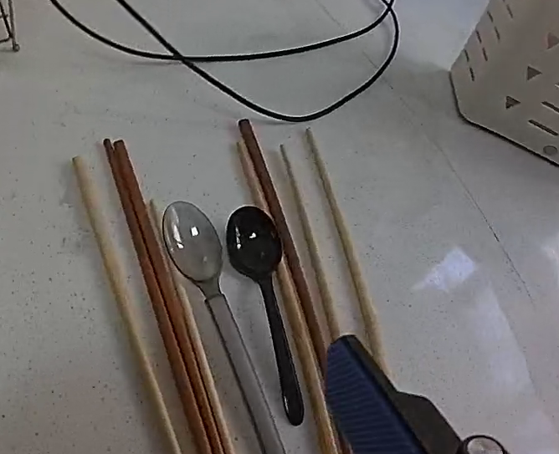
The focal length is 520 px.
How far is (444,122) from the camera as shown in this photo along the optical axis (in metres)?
0.436

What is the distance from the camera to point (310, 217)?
1.098 feet

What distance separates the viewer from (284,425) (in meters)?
0.260

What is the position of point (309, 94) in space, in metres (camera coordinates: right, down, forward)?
(0.027, -0.103, 0.399)

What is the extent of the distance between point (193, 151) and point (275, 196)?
0.062m

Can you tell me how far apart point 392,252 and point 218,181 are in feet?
0.411

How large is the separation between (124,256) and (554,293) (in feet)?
1.095

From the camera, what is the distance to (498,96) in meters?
0.414

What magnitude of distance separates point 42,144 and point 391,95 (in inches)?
11.38

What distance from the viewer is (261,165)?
0.339 meters

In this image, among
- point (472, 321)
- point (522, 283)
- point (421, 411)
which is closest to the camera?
point (421, 411)

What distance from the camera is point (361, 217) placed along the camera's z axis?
34.9 centimetres

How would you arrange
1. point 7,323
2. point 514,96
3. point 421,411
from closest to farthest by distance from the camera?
point 421,411 < point 7,323 < point 514,96

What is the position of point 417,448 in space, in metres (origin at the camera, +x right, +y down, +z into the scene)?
(0.026, 0.037, 0.081)

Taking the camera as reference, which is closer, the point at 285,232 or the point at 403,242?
the point at 285,232

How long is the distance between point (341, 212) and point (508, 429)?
0.616 feet

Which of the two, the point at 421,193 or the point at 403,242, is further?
the point at 421,193

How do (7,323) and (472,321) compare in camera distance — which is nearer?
(7,323)

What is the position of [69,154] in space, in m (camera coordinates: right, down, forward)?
(-0.133, -0.047, 0.305)

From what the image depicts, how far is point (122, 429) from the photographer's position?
23.2 centimetres

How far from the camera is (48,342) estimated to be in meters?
0.242

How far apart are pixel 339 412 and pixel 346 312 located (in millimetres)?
199

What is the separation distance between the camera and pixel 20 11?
365 millimetres
